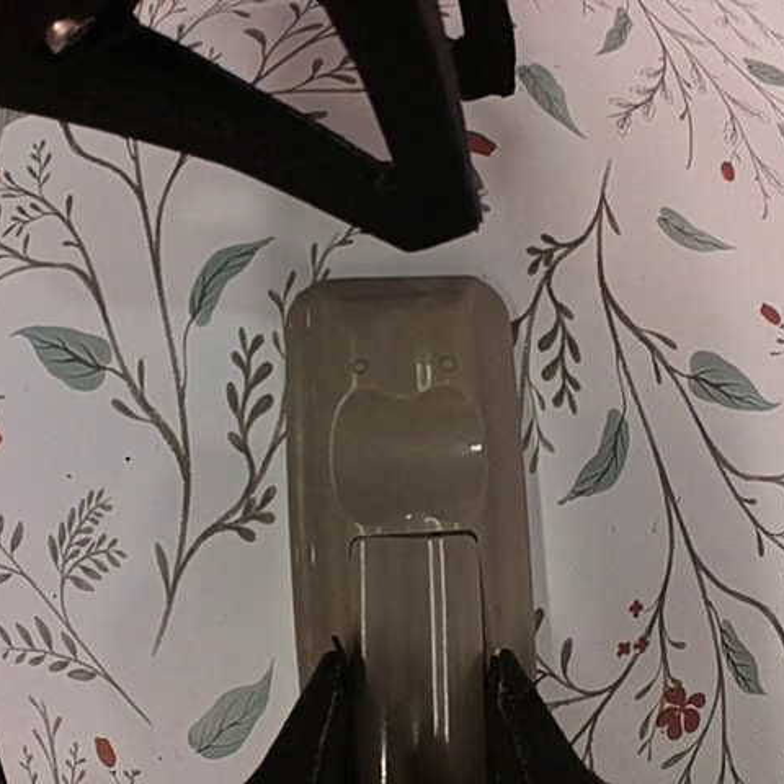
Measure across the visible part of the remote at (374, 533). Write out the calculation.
Physical size ≈ 4.7 cm
Edge pixels: (289, 537), (526, 526)
Size in the image = √((526 - 289)² + (537 - 526)²) = 237 px
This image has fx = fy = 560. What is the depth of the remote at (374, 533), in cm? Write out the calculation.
Distance = focal length · physical size / size in the image = 560 · 4.7 / 237 = 11.1 cm
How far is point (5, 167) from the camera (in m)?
0.14
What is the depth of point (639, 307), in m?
0.14
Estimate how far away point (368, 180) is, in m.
0.08
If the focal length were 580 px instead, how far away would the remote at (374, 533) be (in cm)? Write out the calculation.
Distance = focal length · physical size / size in the image = 580 · 4.7 / 237 = 11.5 cm
